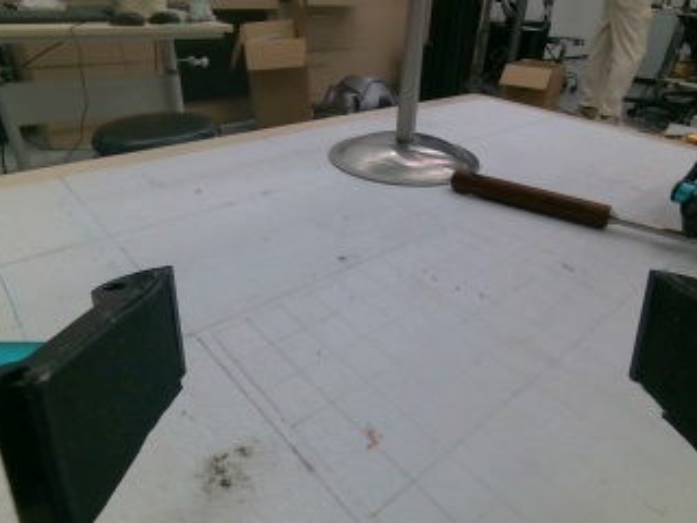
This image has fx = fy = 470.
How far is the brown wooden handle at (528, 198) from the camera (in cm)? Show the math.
Physical size ≈ 12.7 cm
Edge pixels: (451, 179), (607, 218)
Size in pixels = sqrt((607 - 451)^2 + (218 - 179)^2) = 161 px
Distance = focal length * physical size / size in pixels = 470 * 12.7 / 161 = 37.1 cm
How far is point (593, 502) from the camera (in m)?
0.17
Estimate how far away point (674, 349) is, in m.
0.08
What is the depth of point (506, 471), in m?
0.18
